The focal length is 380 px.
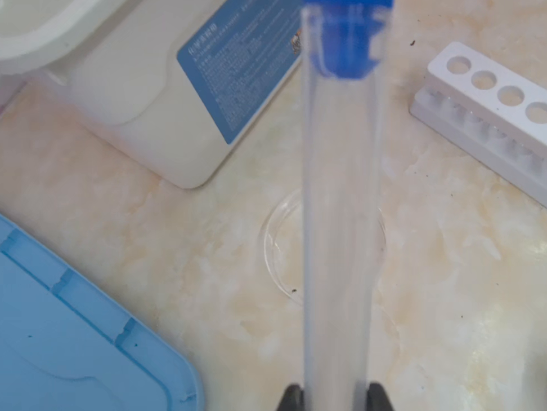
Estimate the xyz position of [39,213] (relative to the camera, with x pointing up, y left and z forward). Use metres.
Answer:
(-0.006, 0.207, 0.380)

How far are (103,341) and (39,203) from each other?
157mm

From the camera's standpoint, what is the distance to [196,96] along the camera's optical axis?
0.274 meters

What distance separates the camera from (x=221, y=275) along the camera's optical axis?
0.989ft

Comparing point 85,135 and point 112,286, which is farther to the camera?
point 85,135

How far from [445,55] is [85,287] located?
1.070 feet

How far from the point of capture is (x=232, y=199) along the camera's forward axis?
0.327 meters

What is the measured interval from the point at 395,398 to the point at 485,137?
0.603 feet

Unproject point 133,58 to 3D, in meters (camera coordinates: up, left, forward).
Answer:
(0.077, 0.076, 0.223)

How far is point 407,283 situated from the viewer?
10.07 inches

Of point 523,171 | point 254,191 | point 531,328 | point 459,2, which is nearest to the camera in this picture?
point 531,328

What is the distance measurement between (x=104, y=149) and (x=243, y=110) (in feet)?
0.504

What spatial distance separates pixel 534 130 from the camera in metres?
0.221

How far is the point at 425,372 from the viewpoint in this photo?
0.757 ft

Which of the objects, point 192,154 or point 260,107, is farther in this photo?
point 260,107

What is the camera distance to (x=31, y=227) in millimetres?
377

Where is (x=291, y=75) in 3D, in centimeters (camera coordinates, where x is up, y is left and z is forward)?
(12.0, -2.0, 36.9)

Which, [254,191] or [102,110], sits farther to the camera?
[254,191]

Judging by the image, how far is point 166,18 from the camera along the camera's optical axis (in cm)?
22.6

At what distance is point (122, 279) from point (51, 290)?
0.055 metres

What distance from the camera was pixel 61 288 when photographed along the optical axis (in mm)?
334

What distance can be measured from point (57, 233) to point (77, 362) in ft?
0.380

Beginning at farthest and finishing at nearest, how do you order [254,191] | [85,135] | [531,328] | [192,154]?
[85,135]
[254,191]
[192,154]
[531,328]
